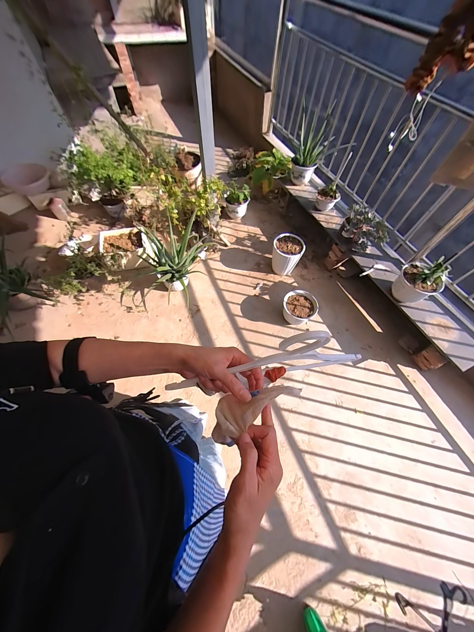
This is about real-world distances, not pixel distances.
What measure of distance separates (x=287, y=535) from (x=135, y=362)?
1272 millimetres

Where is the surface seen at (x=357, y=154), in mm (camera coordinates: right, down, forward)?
(949, -1266, 1703)

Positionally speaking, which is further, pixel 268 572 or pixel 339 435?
pixel 339 435

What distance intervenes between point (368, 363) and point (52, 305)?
241.5 cm

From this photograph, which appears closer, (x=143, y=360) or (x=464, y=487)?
(x=143, y=360)

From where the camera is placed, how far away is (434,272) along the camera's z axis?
1.244 meters

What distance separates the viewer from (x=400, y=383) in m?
1.418

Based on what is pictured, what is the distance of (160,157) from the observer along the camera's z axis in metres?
2.173

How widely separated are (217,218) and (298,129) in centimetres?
135.3

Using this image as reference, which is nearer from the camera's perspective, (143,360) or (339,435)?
(143,360)

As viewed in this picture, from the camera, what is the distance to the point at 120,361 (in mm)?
349

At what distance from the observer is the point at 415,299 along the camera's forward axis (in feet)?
4.355

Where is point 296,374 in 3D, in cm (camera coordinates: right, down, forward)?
(38.9, 38.3, 142.9)

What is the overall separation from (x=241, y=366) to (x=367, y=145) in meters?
2.147

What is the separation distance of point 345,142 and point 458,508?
260.6 cm

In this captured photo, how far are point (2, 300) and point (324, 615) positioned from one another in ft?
8.550

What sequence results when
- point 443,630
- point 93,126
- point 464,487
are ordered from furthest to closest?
point 93,126 → point 464,487 → point 443,630

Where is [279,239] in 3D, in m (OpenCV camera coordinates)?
(0.332, -0.599, 1.709)

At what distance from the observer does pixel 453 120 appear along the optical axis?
1.181m

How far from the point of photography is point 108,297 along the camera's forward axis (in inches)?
69.42

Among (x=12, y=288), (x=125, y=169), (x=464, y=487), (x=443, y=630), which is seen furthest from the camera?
(x=125, y=169)

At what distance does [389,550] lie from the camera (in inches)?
41.05

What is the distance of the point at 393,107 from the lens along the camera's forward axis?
1.417m
